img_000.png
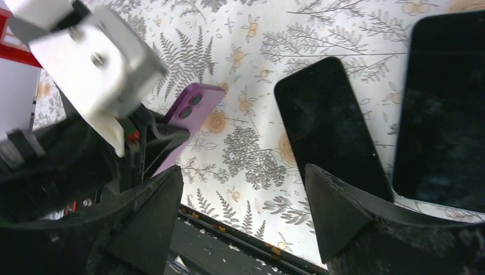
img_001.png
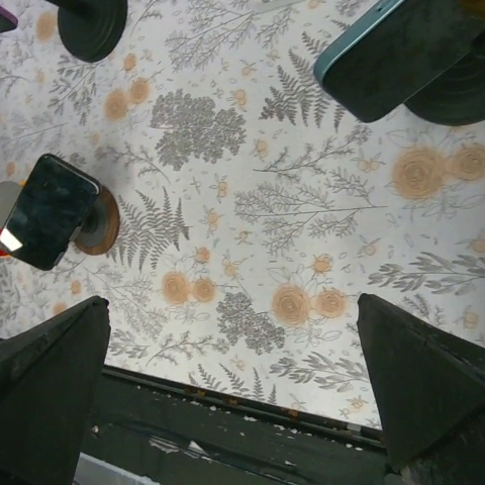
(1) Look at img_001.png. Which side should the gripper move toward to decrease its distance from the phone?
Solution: Left
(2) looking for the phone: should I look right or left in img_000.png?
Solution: Right
